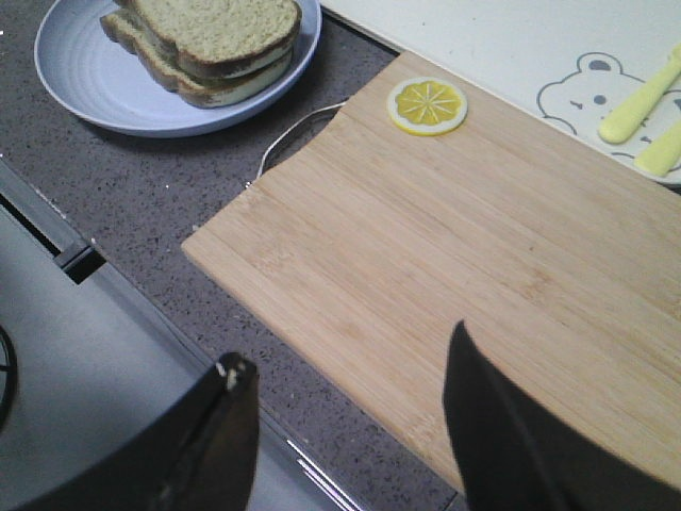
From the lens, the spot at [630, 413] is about 27.6 cm away.
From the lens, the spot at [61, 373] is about 115.6 cm away.
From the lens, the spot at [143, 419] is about 110.0 cm away.
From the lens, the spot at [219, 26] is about 38.5 cm away.
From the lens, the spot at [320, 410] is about 29.5 cm away.
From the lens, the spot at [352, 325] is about 30.4 cm away.
